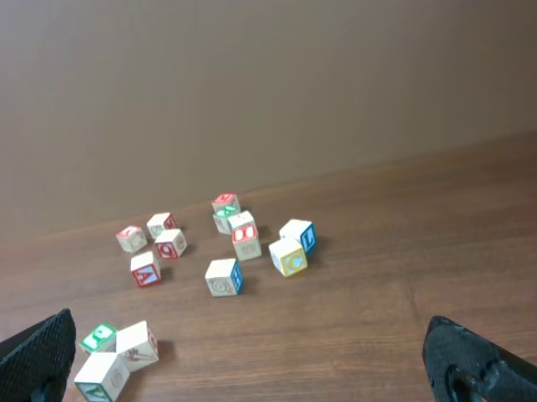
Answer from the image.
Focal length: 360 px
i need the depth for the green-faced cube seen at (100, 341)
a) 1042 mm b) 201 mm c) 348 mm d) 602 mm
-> c) 348 mm
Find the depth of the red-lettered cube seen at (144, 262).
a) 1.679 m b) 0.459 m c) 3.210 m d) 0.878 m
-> b) 0.459 m
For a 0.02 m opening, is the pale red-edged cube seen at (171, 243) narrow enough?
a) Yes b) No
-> b) No
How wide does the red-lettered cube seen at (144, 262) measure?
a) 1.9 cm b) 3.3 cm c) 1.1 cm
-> b) 3.3 cm
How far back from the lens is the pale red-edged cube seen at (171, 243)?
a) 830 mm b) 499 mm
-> b) 499 mm
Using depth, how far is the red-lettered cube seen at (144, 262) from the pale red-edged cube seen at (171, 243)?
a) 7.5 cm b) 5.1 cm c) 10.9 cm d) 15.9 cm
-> b) 5.1 cm
